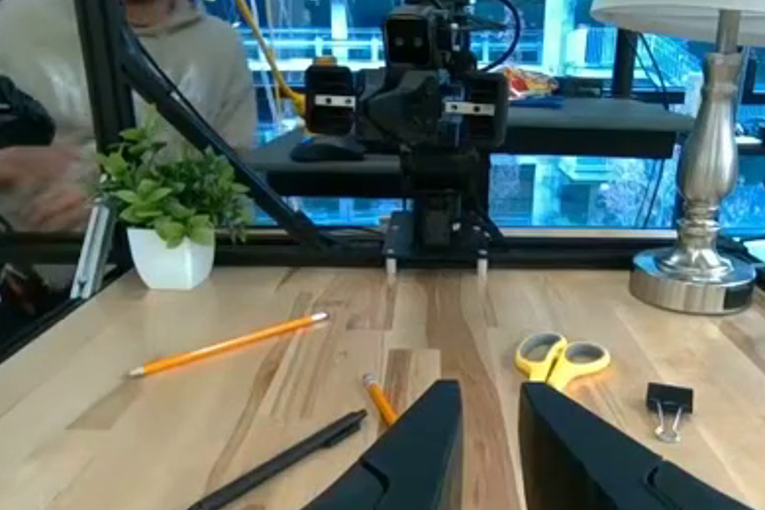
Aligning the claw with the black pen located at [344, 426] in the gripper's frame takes 0.075 metres left and 0.175 metres down.
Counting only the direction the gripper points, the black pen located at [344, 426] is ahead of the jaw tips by 0.278 metres.
